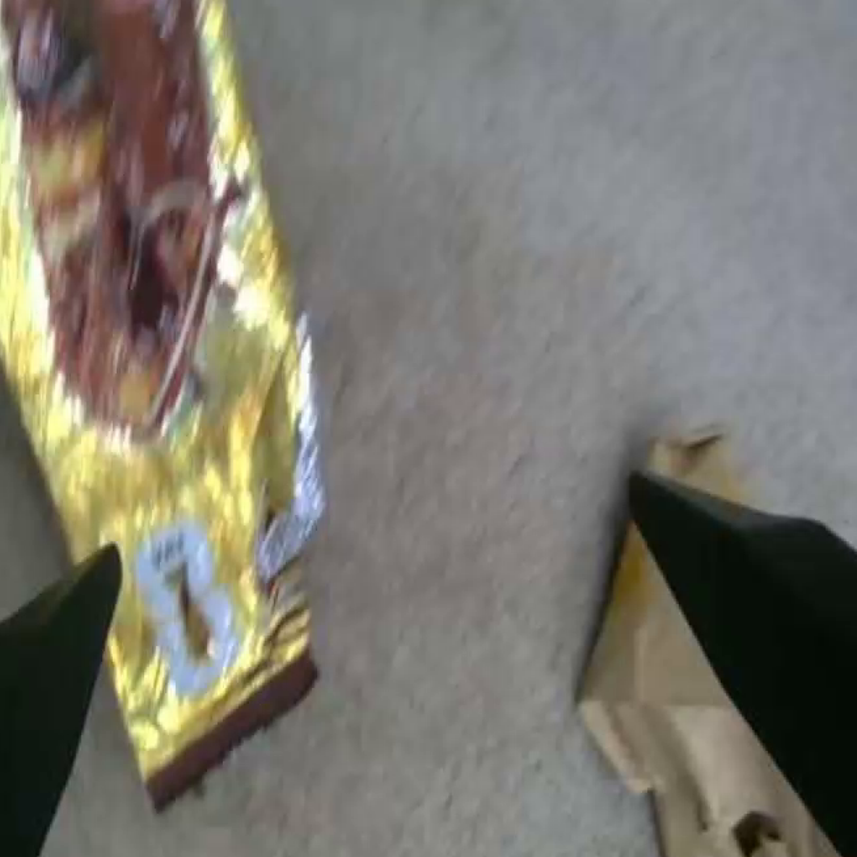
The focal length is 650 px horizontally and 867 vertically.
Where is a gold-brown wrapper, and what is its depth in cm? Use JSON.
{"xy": [212, 495], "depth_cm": 15.2}
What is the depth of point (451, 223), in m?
0.199
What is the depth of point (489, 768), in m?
0.208
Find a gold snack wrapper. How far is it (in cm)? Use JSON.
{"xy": [72, 89], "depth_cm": 14.1}
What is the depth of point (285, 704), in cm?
16.6
